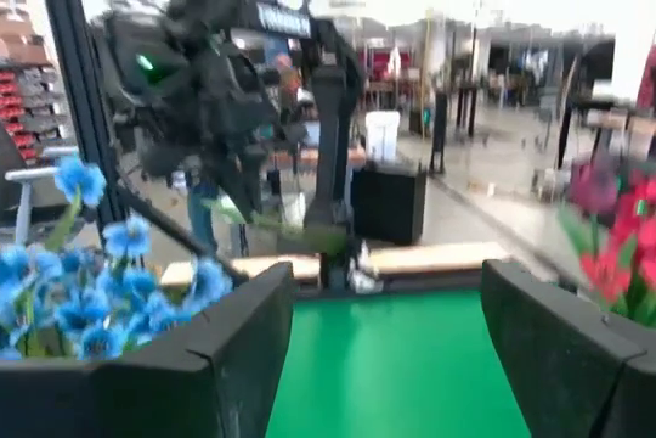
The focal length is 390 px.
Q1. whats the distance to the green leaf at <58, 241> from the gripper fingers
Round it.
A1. 24 centimetres.

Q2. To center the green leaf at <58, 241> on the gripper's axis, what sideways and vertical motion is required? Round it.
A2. Left by 19 centimetres, then down by 5 centimetres.

